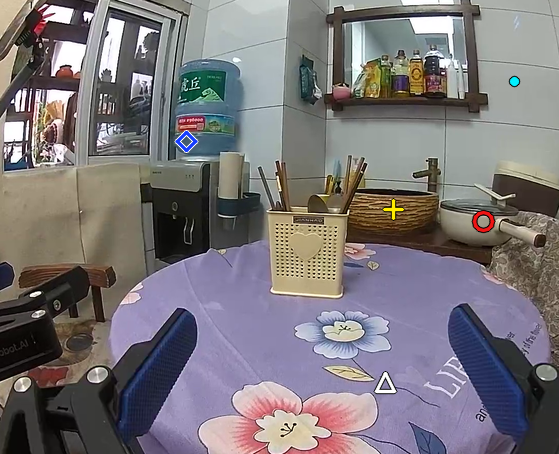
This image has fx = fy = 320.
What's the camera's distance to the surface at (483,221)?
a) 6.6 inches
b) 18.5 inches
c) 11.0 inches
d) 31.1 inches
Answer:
d)
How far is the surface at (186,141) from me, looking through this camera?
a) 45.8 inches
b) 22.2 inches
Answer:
a)
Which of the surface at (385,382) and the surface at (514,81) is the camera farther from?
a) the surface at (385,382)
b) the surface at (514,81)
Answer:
b)
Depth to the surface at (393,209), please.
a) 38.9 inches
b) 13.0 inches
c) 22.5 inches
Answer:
a)
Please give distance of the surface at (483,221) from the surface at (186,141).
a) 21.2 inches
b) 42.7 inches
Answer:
b)
